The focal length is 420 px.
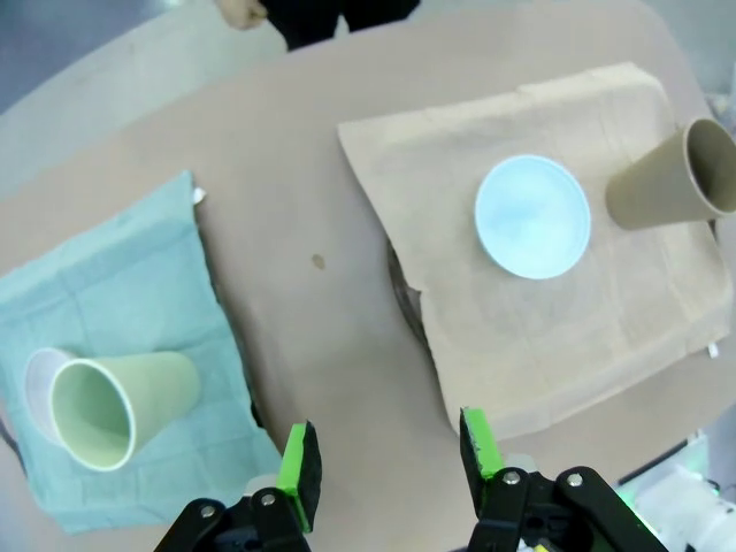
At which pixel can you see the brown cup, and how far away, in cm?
[679,185], 25.3 cm

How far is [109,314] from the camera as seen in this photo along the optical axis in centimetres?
37.2

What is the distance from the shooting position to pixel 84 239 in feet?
1.21

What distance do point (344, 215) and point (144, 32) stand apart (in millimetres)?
1327

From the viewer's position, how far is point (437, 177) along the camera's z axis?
0.40 m

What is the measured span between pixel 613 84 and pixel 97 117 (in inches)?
56.39

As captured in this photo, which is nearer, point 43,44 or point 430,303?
point 430,303

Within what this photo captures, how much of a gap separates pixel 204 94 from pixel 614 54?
524 mm

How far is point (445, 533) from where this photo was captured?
42.5 cm

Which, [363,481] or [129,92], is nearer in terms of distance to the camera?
[363,481]

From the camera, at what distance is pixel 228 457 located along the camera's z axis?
0.38 meters

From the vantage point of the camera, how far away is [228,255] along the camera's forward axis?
40.4cm

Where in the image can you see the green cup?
(116, 407)

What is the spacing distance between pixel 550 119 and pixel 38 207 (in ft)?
1.92

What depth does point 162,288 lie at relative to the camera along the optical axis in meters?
0.38

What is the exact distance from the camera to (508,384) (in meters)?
0.39

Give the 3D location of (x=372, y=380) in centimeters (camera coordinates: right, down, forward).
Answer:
(1.0, 9.7, 41.8)

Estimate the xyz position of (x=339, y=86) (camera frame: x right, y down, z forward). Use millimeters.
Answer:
(-24, -214, 418)

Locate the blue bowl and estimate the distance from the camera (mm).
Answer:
[531, 217], 377 mm
